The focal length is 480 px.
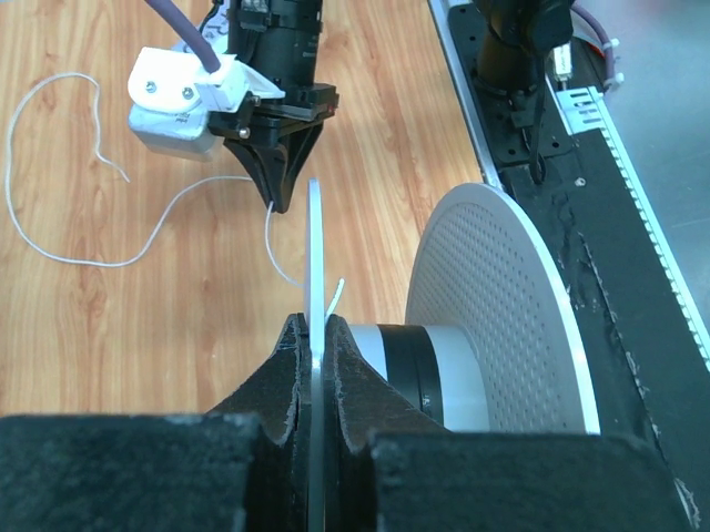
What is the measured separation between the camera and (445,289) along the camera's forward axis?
204 millimetres

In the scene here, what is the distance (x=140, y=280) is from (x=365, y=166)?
231 mm

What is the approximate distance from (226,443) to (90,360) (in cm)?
42.3

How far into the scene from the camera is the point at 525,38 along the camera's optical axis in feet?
1.26

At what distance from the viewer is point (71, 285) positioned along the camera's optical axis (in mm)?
415

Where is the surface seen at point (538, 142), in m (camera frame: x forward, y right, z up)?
(0.443, 0.164, 0.111)

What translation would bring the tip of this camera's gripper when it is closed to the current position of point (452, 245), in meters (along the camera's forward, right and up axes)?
(0.050, 0.050, 0.027)

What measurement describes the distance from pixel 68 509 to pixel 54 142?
1.809ft

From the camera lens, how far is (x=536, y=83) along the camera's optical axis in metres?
0.46

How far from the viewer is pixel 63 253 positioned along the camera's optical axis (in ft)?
1.40

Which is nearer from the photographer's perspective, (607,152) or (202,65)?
(202,65)

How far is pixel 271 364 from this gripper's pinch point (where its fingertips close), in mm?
47

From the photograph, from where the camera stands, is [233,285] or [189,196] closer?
[233,285]

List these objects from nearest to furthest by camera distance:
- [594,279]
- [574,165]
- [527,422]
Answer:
[527,422]
[594,279]
[574,165]

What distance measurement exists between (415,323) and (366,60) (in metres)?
0.36

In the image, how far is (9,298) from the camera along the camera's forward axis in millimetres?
411

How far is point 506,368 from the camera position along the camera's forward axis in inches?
6.01

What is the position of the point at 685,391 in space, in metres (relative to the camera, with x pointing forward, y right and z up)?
(0.371, 0.246, -0.094)

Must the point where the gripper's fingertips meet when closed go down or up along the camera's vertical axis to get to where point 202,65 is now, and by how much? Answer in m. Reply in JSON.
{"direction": "up", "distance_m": 0.113}

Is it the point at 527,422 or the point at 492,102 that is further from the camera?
the point at 492,102

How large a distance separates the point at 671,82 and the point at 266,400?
54.8 cm

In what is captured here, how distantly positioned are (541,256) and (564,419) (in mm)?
43

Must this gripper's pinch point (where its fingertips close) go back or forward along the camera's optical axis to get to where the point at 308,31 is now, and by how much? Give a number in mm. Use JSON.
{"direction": "forward", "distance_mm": 138}

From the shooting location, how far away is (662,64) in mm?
488

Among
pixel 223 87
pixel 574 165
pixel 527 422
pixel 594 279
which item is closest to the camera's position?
pixel 527 422

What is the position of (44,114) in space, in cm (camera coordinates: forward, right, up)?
(48.8, -33.1, 16.2)

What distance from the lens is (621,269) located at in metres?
0.41
